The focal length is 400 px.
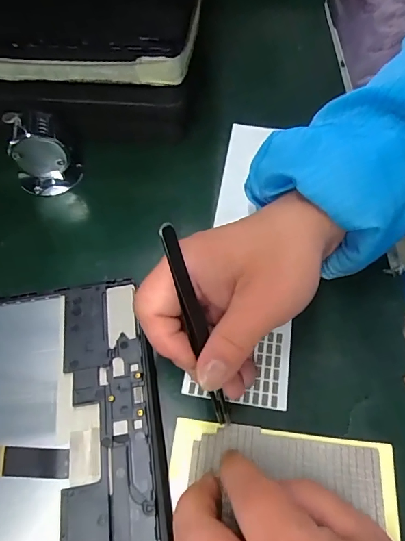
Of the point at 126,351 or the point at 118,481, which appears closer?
the point at 118,481

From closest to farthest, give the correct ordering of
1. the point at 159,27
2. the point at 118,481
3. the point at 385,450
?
the point at 118,481 → the point at 385,450 → the point at 159,27

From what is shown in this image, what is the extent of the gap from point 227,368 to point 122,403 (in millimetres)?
61

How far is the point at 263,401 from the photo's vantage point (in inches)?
9.35

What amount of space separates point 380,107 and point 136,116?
0.192m

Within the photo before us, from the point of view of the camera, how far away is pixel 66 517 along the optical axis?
187 millimetres

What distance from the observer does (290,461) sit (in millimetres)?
221

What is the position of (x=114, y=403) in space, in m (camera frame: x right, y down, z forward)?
(-0.047, 0.071, 0.214)

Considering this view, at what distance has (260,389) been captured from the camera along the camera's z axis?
242 mm

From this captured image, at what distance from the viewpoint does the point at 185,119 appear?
1.133 ft

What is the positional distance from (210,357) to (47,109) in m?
0.269

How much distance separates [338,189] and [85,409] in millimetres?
179

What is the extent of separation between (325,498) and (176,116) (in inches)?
11.53

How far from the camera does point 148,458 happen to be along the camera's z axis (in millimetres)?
200

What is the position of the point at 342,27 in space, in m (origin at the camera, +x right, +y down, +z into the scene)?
(0.223, -0.387, 0.641)

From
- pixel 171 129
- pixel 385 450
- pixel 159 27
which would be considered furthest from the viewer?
pixel 171 129

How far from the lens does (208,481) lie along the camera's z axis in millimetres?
201

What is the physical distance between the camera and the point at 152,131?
1.157 ft

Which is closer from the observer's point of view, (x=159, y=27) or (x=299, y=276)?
(x=299, y=276)

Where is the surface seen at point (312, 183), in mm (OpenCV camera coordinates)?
(59, -47, 214)

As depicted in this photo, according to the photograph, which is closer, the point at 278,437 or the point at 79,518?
the point at 79,518

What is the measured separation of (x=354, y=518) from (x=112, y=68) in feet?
1.065

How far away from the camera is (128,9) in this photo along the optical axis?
0.281m
